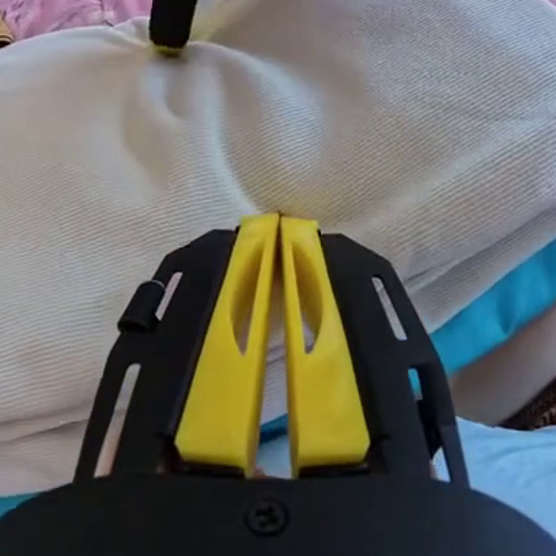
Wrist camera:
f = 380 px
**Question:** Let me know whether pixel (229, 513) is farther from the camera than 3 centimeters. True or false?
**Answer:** True.

